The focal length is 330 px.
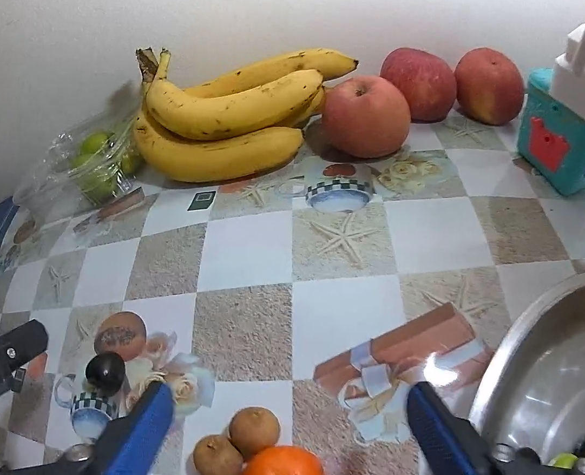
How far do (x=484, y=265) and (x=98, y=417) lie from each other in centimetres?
27.9

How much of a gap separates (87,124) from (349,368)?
17.43 inches

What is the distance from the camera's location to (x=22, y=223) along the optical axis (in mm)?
370

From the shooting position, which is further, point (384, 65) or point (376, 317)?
point (384, 65)

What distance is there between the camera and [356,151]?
257 millimetres

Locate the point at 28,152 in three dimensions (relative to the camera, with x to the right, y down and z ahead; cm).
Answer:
(-42.3, -16.2, 40.5)

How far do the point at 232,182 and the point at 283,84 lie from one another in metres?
0.10

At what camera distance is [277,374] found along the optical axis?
174 millimetres

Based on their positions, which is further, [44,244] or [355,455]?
[44,244]

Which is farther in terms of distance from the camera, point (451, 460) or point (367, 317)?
point (367, 317)

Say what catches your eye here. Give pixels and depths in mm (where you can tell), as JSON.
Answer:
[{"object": "small dark fruit", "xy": [105, 370], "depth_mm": 176}, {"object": "teal box", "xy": [570, 140]}, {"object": "table", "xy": [245, 270], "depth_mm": 219}, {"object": "steel bowl", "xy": [559, 335], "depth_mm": 139}]

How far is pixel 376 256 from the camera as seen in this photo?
20.7 cm

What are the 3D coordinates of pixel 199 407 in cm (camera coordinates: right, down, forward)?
(-5.5, 9.7, 17.0)

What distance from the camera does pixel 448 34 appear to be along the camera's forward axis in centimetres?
29.1

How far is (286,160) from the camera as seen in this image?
0.28m

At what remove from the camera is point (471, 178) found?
0.23 metres

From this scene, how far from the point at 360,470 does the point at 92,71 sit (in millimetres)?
487

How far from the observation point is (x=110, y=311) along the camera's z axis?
0.23 metres
